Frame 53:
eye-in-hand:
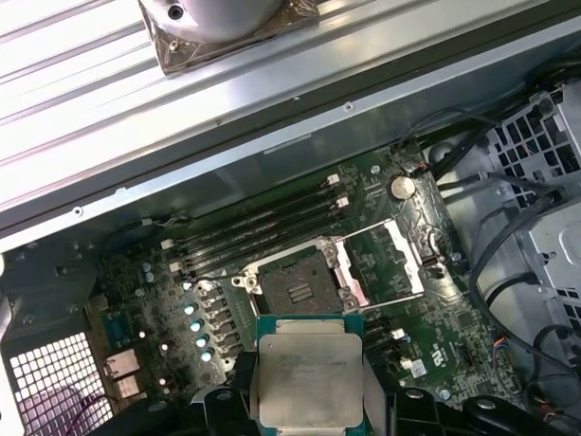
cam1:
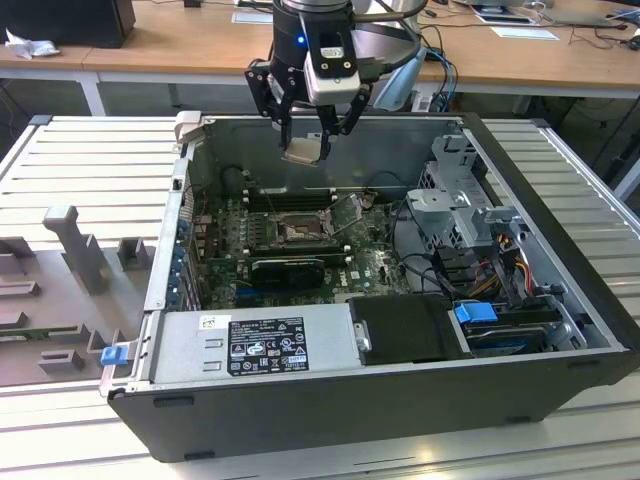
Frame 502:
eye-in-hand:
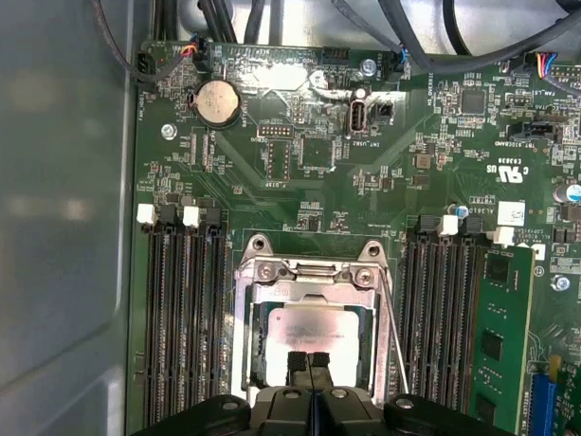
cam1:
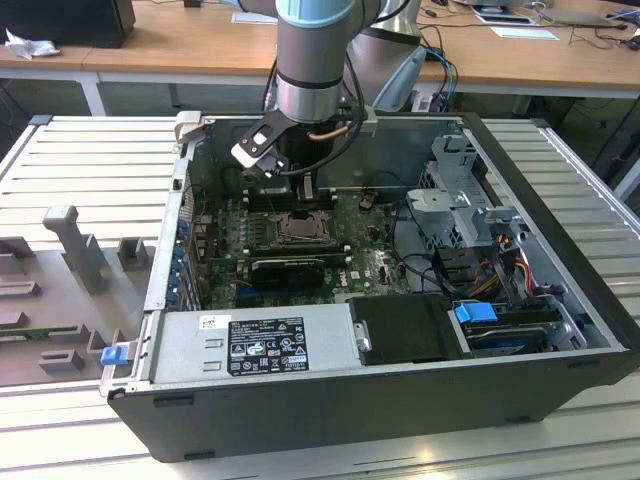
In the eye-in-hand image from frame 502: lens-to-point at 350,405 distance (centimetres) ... 10
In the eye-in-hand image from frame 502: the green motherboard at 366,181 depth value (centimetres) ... 18
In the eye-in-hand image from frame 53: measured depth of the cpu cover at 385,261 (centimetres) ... 32
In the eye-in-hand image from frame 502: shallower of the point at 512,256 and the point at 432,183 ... point at 512,256
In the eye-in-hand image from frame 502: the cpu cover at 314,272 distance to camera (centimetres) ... 18
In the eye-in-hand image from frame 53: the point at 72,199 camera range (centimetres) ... 18
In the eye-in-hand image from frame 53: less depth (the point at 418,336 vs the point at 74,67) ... point at 418,336
